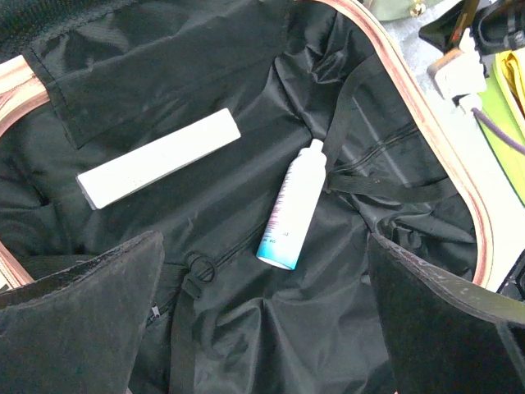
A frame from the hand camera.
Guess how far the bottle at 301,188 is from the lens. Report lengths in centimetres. 40.2 cm
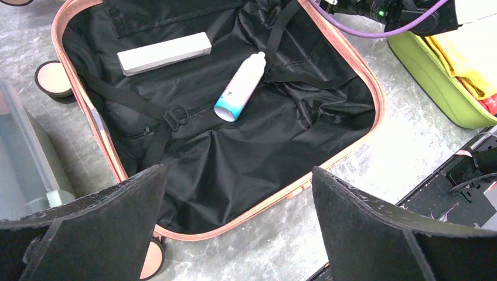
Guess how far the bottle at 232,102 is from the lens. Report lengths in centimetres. 42.7 cm
